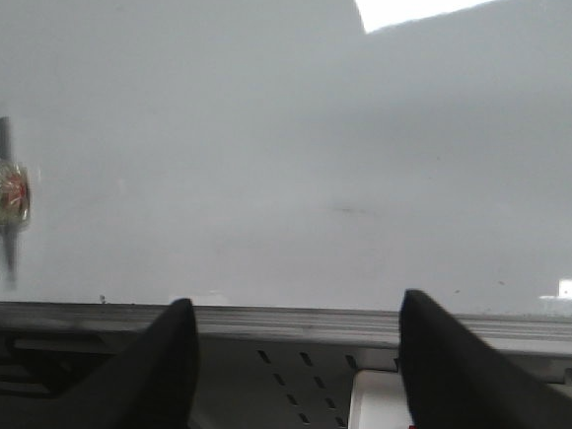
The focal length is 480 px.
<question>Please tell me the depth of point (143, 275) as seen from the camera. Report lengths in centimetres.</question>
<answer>Around 33.0 cm</answer>
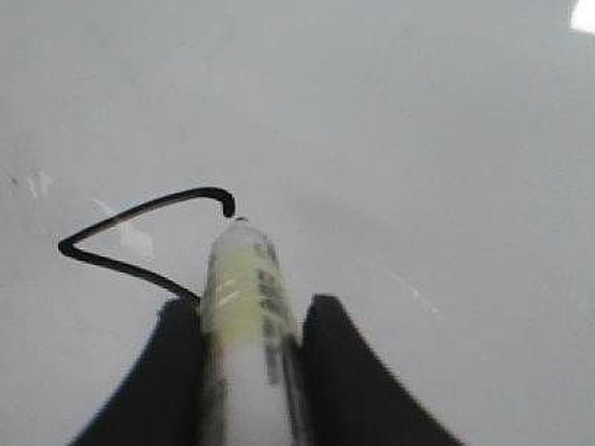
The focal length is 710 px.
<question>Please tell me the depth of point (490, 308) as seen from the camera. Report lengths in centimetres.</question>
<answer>Around 21.6 cm</answer>
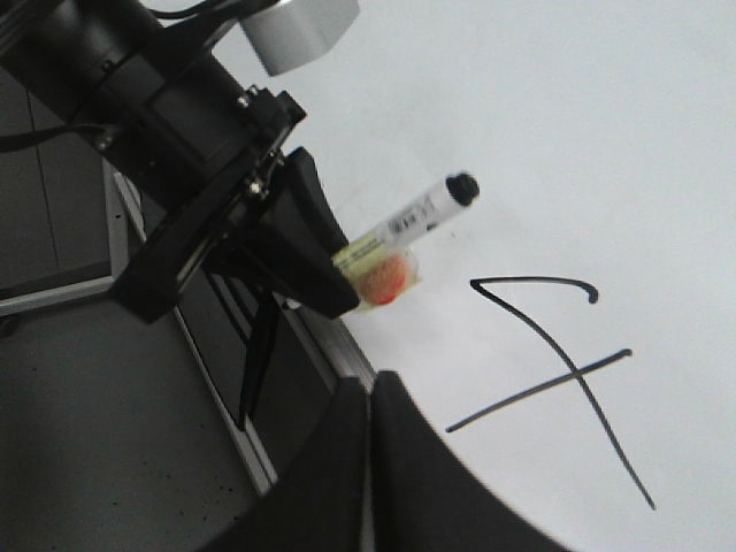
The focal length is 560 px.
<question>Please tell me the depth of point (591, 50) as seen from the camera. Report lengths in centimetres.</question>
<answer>Around 35.9 cm</answer>
